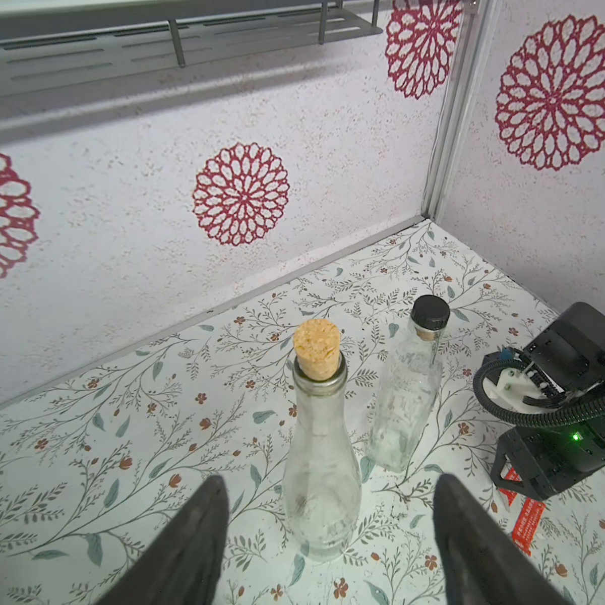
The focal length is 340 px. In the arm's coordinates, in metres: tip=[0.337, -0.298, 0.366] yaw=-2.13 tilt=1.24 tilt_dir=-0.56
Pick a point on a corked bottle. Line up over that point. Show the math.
Corked bottle: pixel (320, 484)
Going straight down, the gripper lands at: (333, 603)
Error right in the picture ≈ -0.010 m
Error up in the picture ≈ 0.048 m
Picture right, in the arm's axes = (cos(yaw), sin(yaw)) = (cos(-2.13), sin(-2.13)) = (-0.531, -0.848)
Picture up, in the arm's axes = (-sin(yaw), cos(yaw)) = (0.848, -0.531)
Move = error right · picture right + error up · picture up = -0.010 · (-0.531, -0.848) + 0.048 · (0.848, -0.531) = (0.046, -0.017) m
New position = tip + move = (0.337, -0.298) + (0.046, -0.017) = (0.383, -0.315) m
Length of the move = √(0.046² + (-0.017)²) = 0.049 m
Lined up already (within 0.02 m)? 0.049 ≥ 0.02, so no
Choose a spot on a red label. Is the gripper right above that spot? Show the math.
Red label: pixel (525, 528)
Going straight down, the gripper lands at: (333, 603)
Error right in the picture ≈ 0.225 m
Error up in the picture ≈ 0.063 m
Picture right, in the arm's axes = (cos(yaw), sin(yaw)) = (cos(-2.13), sin(-2.13)) = (-0.531, -0.848)
Picture up, in the arm's axes = (-sin(yaw), cos(yaw)) = (0.848, -0.531)
Move = error right · picture right + error up · picture up = 0.225 · (-0.531, -0.848) + 0.063 · (0.848, -0.531) = (-0.066, -0.224) m
New position = tip + move = (0.337, -0.298) + (-0.066, -0.224) = (0.271, -0.522) m
Length of the move = √((-0.066)² + (-0.224)²) = 0.234 m
Lined up (within 0.02 m)? 0.234 ≥ 0.02, so no
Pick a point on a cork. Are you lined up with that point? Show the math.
Cork: pixel (316, 335)
Going straight down, the gripper lands at: (333, 603)
Error right in the picture ≈ -0.009 m
Error up in the picture ≈ 0.067 m
Picture right, in the arm's axes = (cos(yaw), sin(yaw)) = (cos(-2.13), sin(-2.13)) = (-0.531, -0.848)
Picture up, in the arm's axes = (-sin(yaw), cos(yaw)) = (0.848, -0.531)
Move = error right · picture right + error up · picture up = -0.009 · (-0.531, -0.848) + 0.067 · (0.848, -0.531) = (0.062, -0.028) m
New position = tip + move = (0.337, -0.298) + (0.062, -0.028) = (0.399, -0.326) m
Length of the move = √(0.062² + (-0.028)²) = 0.068 m
Lined up (within 0.02 m)? 0.068 ≥ 0.02, so no
